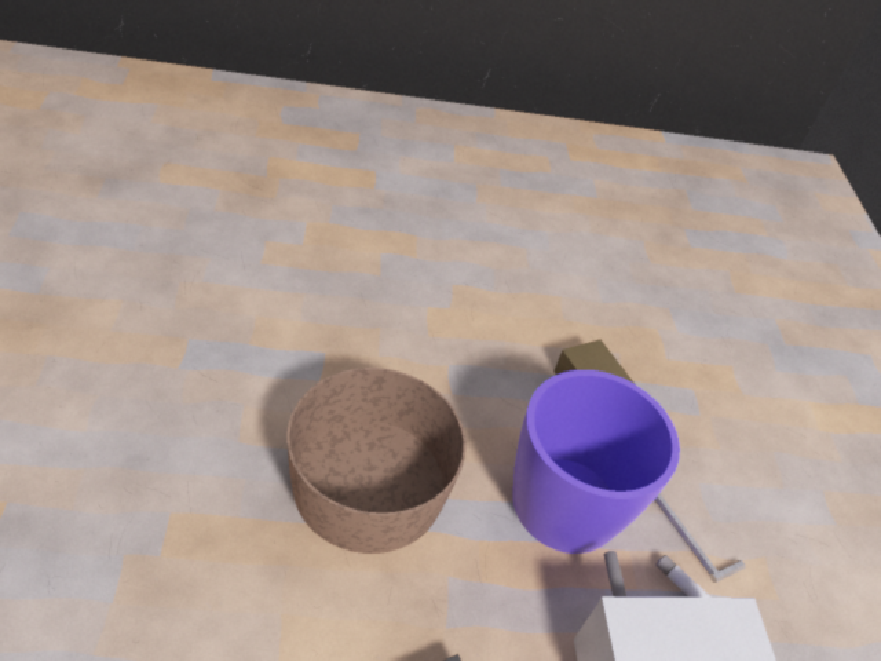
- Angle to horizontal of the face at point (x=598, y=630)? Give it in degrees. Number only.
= 90
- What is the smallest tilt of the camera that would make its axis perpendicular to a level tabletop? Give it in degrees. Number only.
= 44
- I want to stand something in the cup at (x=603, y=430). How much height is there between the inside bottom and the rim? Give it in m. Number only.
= 0.071
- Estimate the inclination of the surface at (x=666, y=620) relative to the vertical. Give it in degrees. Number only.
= 90
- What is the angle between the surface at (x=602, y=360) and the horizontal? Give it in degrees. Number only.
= 0
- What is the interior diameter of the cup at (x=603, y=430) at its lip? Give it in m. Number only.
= 0.076
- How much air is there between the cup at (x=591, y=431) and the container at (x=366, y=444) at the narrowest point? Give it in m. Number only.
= 0.029
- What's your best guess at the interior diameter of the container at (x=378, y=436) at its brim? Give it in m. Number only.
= 0.094
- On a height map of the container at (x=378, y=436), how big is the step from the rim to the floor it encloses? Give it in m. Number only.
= 0.044
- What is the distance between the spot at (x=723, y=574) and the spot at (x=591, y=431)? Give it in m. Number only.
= 0.110
